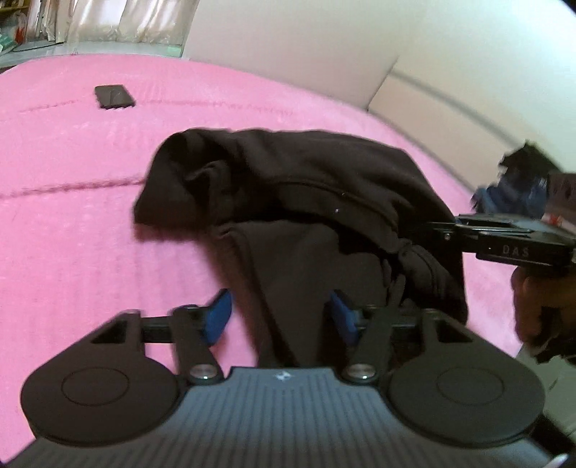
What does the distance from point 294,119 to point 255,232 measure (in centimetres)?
52.3

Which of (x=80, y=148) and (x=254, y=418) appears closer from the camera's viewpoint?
(x=254, y=418)

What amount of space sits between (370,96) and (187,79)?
3.661 ft

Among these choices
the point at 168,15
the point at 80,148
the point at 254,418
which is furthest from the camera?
the point at 168,15

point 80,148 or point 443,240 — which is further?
point 80,148

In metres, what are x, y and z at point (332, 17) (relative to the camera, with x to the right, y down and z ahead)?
(0.232, -1.009, 0.971)

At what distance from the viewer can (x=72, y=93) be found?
0.353m

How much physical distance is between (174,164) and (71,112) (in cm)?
32.7

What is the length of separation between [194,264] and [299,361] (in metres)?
0.100

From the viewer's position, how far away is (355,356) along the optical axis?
0.069 metres

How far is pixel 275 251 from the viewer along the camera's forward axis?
15.4 centimetres

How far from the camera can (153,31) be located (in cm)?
106.2

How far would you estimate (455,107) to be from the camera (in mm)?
1030

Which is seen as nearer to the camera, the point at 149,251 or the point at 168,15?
the point at 149,251

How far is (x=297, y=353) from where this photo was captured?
0.428 feet

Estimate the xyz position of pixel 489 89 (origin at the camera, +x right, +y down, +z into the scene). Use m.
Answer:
(0.990, -0.668, 0.872)

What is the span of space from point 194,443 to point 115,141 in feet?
1.120

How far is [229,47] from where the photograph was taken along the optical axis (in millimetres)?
951

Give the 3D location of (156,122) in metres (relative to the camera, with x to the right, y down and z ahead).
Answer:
(-0.194, -0.161, 0.352)

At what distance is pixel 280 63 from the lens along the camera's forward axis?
108.2 centimetres

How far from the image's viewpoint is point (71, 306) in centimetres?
12.3

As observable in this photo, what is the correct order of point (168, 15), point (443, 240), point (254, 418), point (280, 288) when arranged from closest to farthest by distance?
point (254, 418), point (280, 288), point (443, 240), point (168, 15)

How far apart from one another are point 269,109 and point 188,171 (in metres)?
0.501
